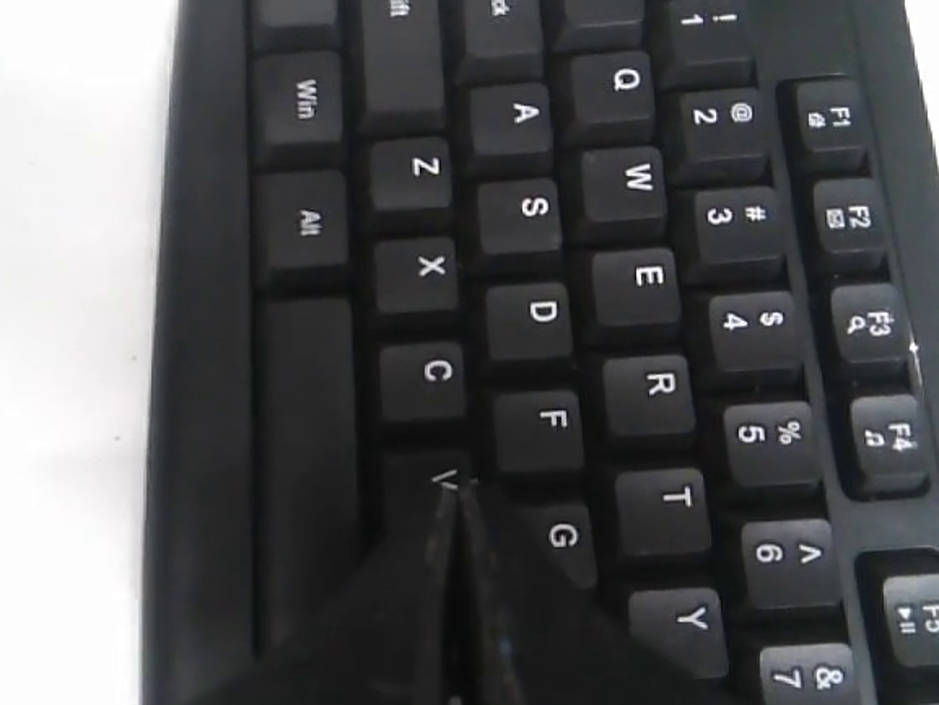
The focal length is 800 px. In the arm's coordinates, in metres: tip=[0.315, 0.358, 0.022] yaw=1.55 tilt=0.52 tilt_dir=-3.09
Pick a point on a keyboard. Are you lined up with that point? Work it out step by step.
Keyboard: pixel (607, 259)
Going straight down, the gripper lands at: (456, 578)
Offset right in the image ≈ 0.025 m
Offset up in the image ≈ 0.055 m
Image right, in the arm's axes = (cos(yaw), sin(yaw)) = (cos(1.55), sin(1.55)) = (0.021, 1.000)
Image up, in the arm's axes = (-sin(yaw), cos(yaw)) = (-1.000, 0.021)
Move = offset right × image right + offset up × image up = 0.025 × (0.021, 1.000) + 0.055 × (-1.000, 0.021) = (-0.054, 0.026) m
Goal = tip + move = (0.315, 0.358) + (-0.054, 0.026) = (0.261, 0.384) m
Length of the move = √((-0.054)² + 0.026²) = 0.060 m
Lined up (within 0.02 m)? 0.060 ≥ 0.02, so no
